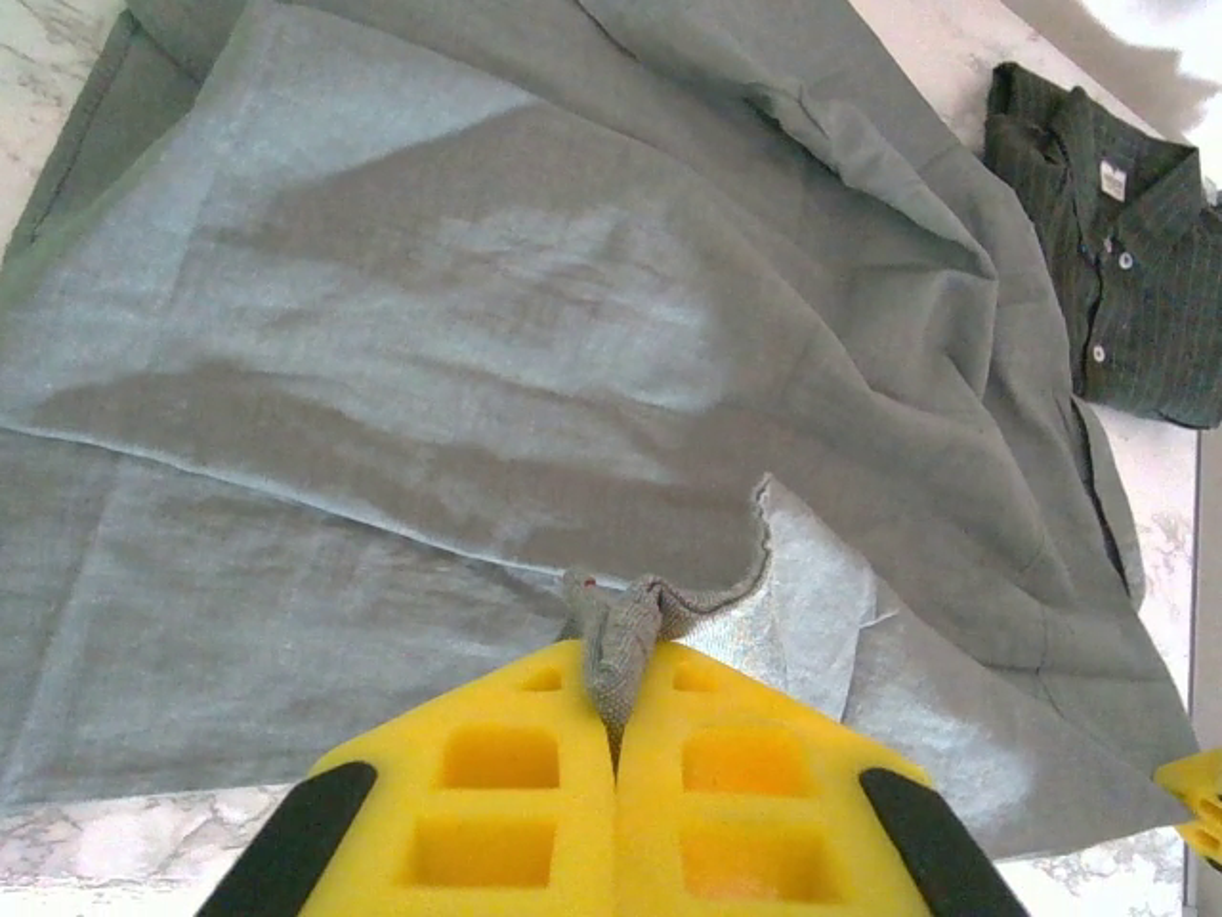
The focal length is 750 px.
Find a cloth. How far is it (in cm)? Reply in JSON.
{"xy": [1121, 214], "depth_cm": 55.1}
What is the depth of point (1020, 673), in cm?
43.4
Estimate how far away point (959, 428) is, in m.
0.418
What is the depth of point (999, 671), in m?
0.431
